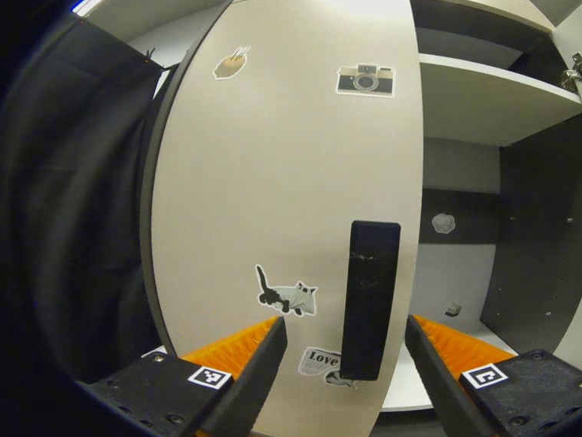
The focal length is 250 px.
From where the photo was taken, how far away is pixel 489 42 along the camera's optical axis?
7.63 inches

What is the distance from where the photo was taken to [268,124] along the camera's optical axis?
0.632 ft

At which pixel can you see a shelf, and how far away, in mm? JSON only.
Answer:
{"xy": [487, 94], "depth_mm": 184}

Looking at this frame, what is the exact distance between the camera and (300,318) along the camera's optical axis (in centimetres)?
19.2

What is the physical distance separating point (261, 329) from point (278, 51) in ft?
0.884

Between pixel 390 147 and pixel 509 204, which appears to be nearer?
pixel 390 147

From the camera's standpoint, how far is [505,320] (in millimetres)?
292

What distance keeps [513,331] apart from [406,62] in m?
0.506

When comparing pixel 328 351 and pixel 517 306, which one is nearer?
pixel 328 351

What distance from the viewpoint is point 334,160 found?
178 millimetres

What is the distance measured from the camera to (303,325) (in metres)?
0.192

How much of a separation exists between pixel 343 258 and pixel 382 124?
4.78 inches

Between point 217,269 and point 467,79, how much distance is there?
33.9 cm

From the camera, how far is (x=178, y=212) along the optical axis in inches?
8.73

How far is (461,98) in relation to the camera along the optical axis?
21.6 cm

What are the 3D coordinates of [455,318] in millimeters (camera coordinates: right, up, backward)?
(356, -276, -422)

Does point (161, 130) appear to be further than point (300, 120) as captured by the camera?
Yes

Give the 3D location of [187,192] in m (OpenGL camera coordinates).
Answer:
(-0.100, 0.026, -0.218)
